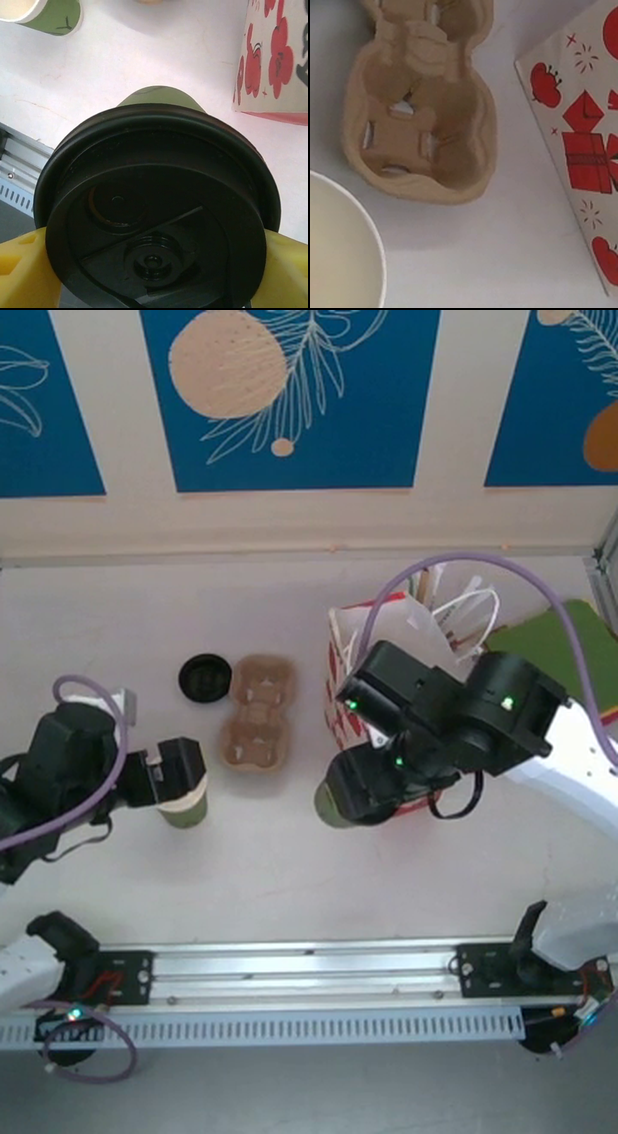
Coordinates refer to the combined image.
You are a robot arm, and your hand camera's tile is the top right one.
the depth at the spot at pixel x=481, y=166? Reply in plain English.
The depth is 32.5 centimetres.
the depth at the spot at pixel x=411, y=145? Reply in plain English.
The depth is 34.8 centimetres.
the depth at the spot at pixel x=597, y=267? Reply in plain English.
The depth is 40.0 centimetres.
